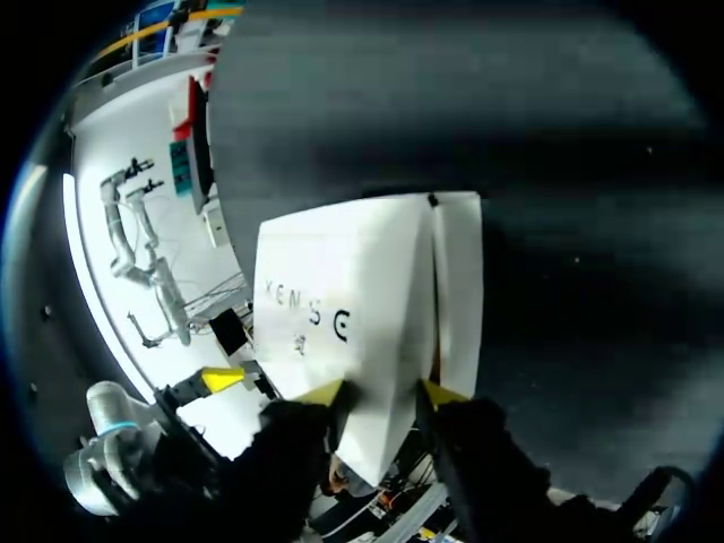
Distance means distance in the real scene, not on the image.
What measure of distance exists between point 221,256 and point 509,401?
3.125 m

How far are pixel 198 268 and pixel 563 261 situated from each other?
316.0cm

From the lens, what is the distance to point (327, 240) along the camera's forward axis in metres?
0.131

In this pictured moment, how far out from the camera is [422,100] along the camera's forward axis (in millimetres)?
92

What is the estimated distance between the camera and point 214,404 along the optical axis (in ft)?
8.479

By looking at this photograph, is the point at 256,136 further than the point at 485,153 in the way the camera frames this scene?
Yes

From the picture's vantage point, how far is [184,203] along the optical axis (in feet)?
6.342

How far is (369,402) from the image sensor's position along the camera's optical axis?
0.115 m

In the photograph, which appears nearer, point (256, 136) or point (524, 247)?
point (524, 247)

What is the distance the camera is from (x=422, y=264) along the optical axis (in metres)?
0.095

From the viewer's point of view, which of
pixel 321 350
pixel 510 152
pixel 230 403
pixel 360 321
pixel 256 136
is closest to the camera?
pixel 510 152

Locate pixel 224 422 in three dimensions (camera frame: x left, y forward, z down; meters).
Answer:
(2.399, 2.692, 2.055)

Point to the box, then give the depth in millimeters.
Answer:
[352,307], 117 millimeters

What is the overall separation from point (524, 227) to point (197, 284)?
10.410 feet

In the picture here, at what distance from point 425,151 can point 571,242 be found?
0.085m

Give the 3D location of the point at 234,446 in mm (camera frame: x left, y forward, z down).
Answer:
(2414, 2791, 2614)

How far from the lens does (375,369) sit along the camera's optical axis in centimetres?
11.0

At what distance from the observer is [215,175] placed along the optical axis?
490 mm
